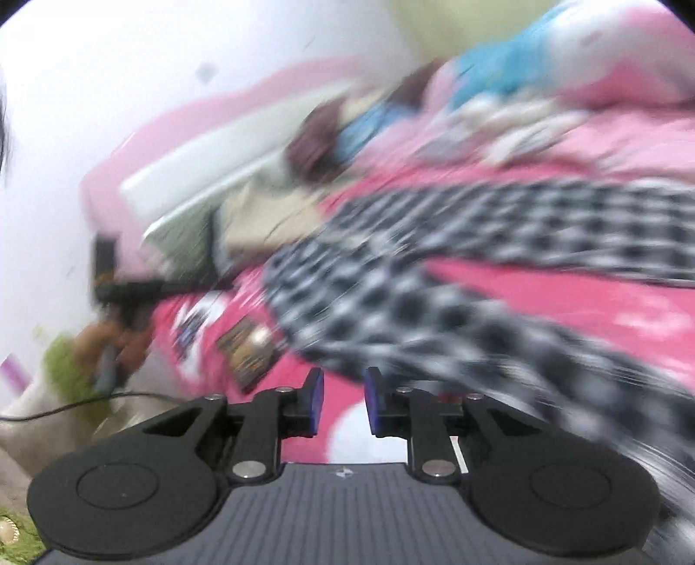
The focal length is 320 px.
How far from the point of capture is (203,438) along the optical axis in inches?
2.61

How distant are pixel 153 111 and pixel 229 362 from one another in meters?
1.080

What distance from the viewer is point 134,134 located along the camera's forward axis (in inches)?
34.34

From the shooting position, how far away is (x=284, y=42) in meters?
1.185

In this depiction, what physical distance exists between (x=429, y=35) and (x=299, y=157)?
5.222 ft

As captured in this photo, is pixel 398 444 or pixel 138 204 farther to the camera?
pixel 138 204

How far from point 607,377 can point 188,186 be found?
119.2 cm

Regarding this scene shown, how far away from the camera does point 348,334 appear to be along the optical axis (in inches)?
14.76

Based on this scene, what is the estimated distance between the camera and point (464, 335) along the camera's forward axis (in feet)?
0.953

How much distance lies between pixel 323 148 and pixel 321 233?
51.2 cm

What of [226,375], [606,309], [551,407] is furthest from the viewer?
[226,375]

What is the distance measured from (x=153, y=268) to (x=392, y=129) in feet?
3.085

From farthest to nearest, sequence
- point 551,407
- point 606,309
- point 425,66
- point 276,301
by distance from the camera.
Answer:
point 425,66 > point 276,301 > point 606,309 > point 551,407

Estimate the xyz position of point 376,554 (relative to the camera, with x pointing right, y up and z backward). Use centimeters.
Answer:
(0.5, -3.7, -3.7)

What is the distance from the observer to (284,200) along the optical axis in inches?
33.33

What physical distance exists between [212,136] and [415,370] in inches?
45.09

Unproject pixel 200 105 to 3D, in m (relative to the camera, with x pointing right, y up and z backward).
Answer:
(-0.555, 0.750, -0.996)

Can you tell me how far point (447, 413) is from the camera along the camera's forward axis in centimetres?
8.4

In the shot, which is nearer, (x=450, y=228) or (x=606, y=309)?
(x=606, y=309)

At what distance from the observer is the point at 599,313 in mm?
227

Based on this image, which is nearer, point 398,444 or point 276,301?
point 398,444

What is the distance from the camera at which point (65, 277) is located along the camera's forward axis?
0.805 meters

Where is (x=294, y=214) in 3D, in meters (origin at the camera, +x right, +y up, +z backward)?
(-0.128, 0.219, -0.797)
